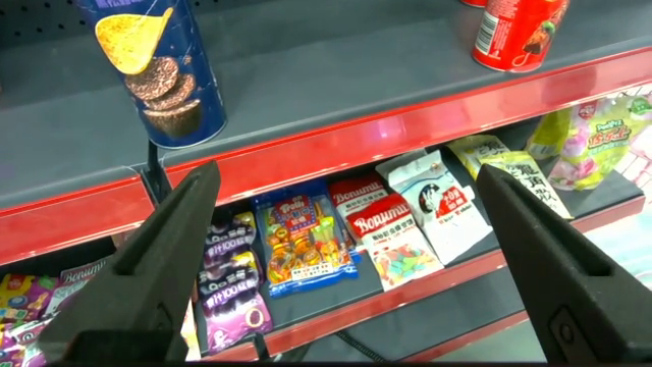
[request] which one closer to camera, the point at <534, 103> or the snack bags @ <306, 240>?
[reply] point at <534, 103>
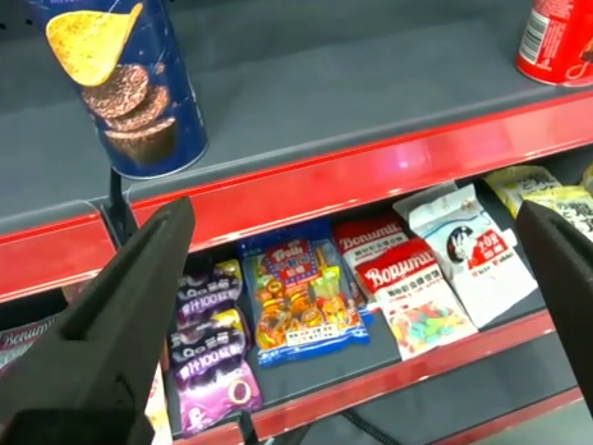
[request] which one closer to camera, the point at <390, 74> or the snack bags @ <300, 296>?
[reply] point at <390, 74>
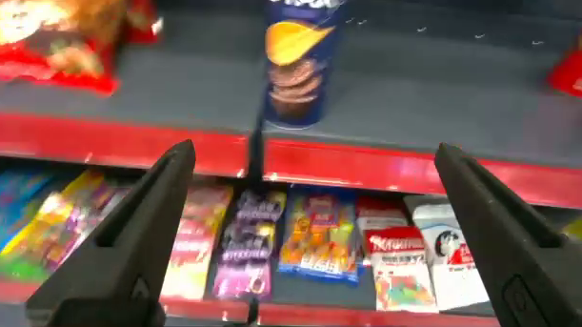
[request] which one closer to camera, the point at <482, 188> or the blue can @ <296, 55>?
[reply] point at <482, 188>
